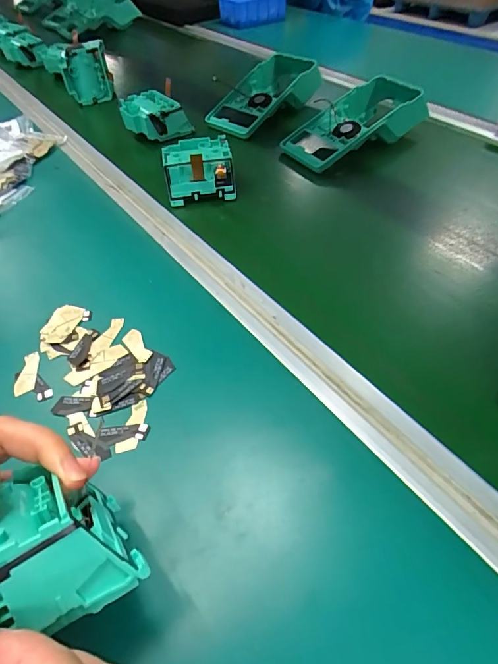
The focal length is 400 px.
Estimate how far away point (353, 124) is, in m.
0.469
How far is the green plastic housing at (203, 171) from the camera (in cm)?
44.7
